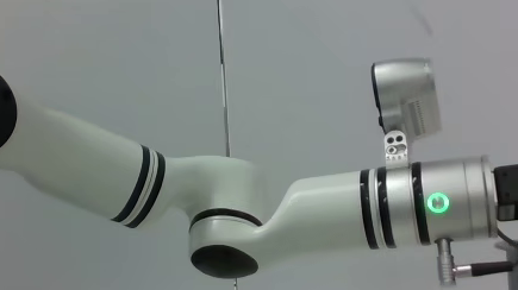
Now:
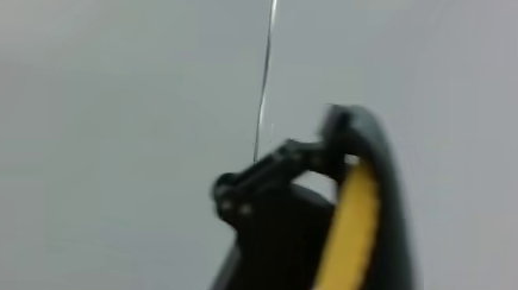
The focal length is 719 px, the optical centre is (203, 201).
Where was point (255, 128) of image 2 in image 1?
out of view
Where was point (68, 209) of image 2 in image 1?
out of view
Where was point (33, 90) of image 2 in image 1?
out of view
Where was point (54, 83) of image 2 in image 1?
out of view
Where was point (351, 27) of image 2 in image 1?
out of view
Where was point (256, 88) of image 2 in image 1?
out of view
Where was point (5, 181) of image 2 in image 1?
out of view
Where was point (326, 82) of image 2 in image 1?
out of view
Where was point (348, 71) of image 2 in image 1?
out of view
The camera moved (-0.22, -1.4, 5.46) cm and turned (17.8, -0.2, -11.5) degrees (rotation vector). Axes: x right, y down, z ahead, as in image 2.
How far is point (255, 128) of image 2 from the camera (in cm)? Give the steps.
In image 1: out of view, so can't triangulate
Depth ≈ 84.5 cm
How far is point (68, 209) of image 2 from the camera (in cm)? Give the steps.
In image 1: out of view, so can't triangulate
Depth ≈ 80.6 cm
